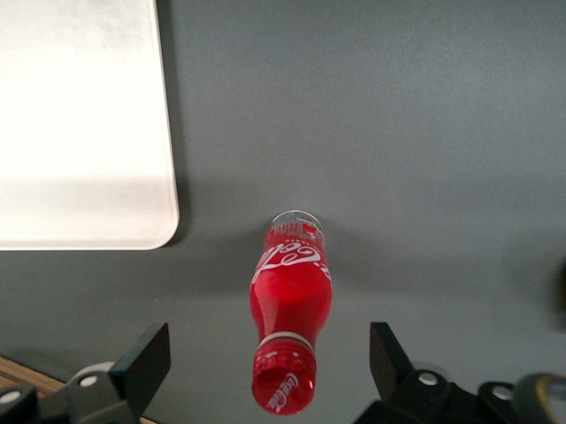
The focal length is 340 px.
the spot at (82, 199) depth (cm): 30
bottle visible: YES.
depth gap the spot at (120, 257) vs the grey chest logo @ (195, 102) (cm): Not in the image.
